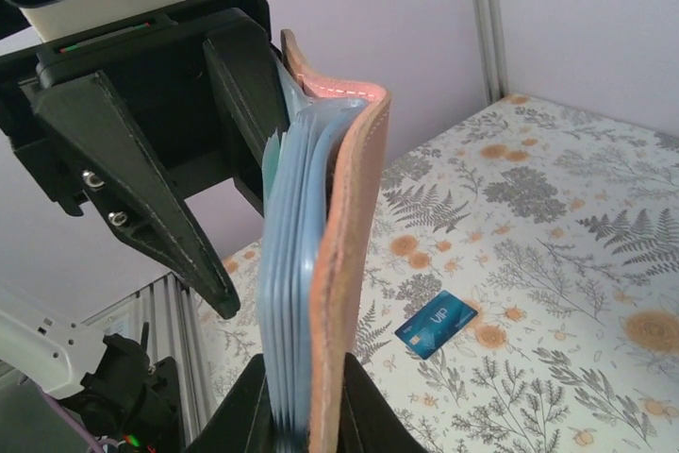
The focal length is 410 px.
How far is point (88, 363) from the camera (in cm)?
40.9
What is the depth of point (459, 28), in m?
0.717
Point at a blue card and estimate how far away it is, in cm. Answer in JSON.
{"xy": [441, 318], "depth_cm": 47.6}
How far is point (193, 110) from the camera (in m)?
0.148
